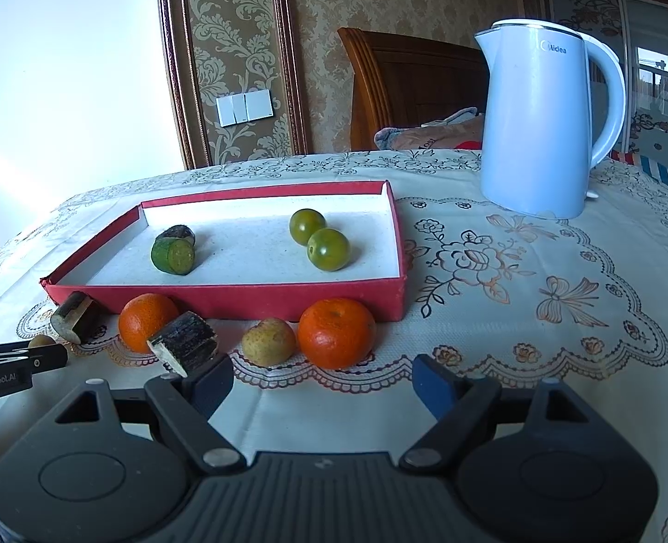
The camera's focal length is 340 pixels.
Operator: What distance is the spot at pixel x=439, y=19 from the camera at?
[A] 1.324 meters [B] 0.922 meters
Robot: A
Operator: Determine whether the spot at pixel x=569, y=312 or the spot at pixel x=67, y=167 is closer to the camera.
[A] the spot at pixel x=67, y=167 [B] the spot at pixel x=569, y=312
Robot: B
Operator: Would you say the spot at pixel x=473, y=106 lies more than 2.3 meters from where the camera is?
[A] Yes [B] No
Robot: B
Operator: What is the distance between the camera and the spot at pixel x=259, y=10?
[A] 1.769 meters [B] 0.811 meters
Robot: B
Operator: depth of the spot at pixel x=396, y=67
[A] 5.030 meters [B] 2.412 meters [C] 1.157 meters
Robot: C
Operator: Depth of the spot at pixel x=326, y=34 from the viewer?
[A] 1.031 meters [B] 3.279 meters [C] 1.839 meters
Robot: A
